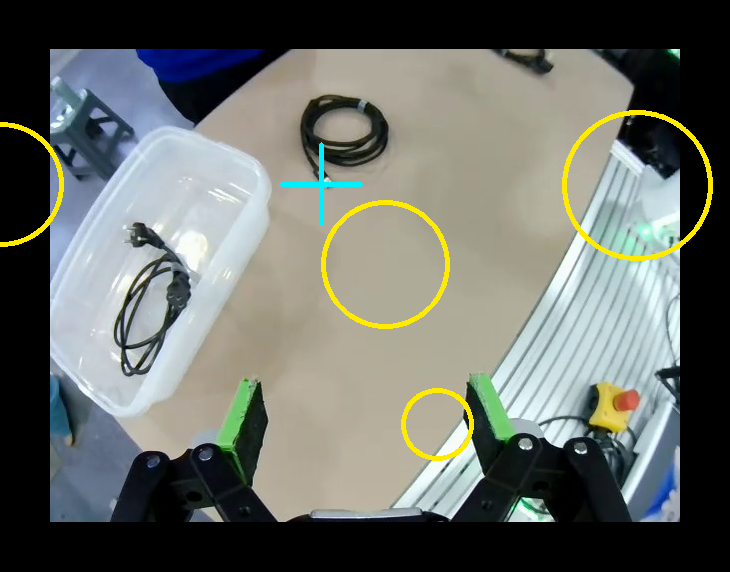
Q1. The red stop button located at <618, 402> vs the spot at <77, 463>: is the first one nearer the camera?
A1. Yep

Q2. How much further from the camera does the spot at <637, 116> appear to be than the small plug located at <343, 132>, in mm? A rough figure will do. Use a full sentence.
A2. The distance from the camera to the spot at <637, 116> exceeds that to the small plug located at <343, 132> by 819 mm.

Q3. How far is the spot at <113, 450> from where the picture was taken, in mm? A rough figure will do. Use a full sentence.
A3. The spot at <113, 450> has a depth from the camera of 1169 mm.

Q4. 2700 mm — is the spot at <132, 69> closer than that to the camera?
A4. Yep

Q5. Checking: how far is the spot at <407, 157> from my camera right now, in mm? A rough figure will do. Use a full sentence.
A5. The camera sees the spot at <407, 157> at a depth of 521 mm.

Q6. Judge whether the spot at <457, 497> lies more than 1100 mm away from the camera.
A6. Nope

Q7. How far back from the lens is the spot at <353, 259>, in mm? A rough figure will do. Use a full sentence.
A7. The z-distance from the camera to the spot at <353, 259> is 478 mm.

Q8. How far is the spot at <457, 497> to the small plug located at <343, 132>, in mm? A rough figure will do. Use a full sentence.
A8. The straight-line distance between the spot at <457, 497> and the small plug located at <343, 132> is 631 mm.

